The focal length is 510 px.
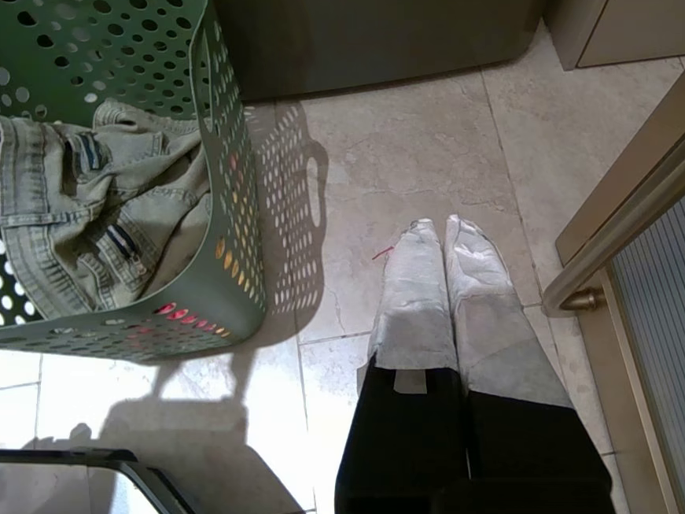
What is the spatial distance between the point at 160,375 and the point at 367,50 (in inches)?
20.57

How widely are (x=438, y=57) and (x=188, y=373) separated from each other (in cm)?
57.0

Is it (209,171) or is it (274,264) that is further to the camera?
(274,264)

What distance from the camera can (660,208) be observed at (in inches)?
13.02

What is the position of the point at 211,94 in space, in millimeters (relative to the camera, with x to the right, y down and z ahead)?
(-118, -149, 481)

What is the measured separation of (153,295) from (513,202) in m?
0.52

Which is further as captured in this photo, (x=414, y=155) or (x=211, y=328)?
(x=414, y=155)

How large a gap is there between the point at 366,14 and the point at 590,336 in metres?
0.50

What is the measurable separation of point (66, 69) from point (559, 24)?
703 millimetres

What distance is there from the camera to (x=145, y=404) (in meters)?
0.67

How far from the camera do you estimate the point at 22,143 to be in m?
0.56

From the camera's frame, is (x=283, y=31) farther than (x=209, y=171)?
Yes

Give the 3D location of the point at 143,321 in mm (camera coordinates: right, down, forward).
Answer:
(-160, 52, 434)

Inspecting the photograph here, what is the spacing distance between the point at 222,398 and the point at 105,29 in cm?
46.1

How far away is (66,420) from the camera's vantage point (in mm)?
675

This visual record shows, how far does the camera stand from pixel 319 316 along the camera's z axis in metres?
0.69

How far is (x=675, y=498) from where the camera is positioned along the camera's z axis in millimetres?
476

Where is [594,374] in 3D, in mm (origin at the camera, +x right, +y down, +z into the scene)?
(321, 149, 614)

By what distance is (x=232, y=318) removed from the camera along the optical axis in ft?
1.78

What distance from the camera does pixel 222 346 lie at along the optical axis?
2.255 feet

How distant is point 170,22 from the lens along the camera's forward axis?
612mm
